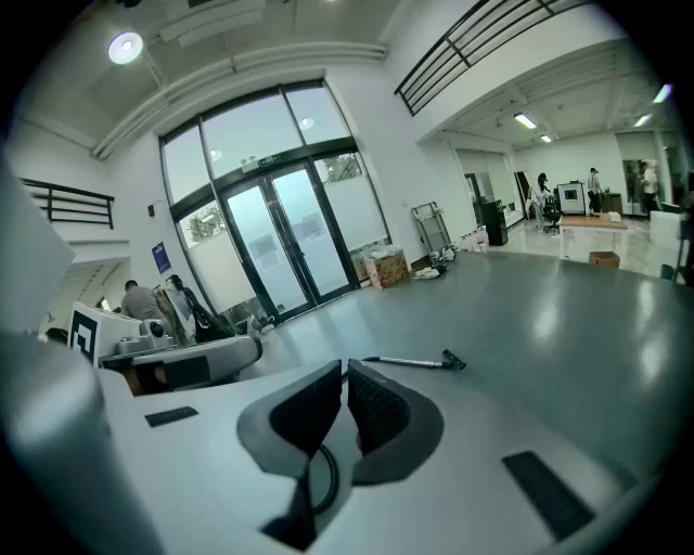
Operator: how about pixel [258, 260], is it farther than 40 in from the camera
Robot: Yes
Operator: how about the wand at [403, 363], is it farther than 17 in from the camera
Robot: Yes
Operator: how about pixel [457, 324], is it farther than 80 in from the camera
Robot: No
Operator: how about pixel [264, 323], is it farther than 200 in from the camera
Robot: No
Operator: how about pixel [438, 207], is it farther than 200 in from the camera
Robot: No
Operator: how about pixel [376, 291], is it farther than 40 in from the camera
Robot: Yes
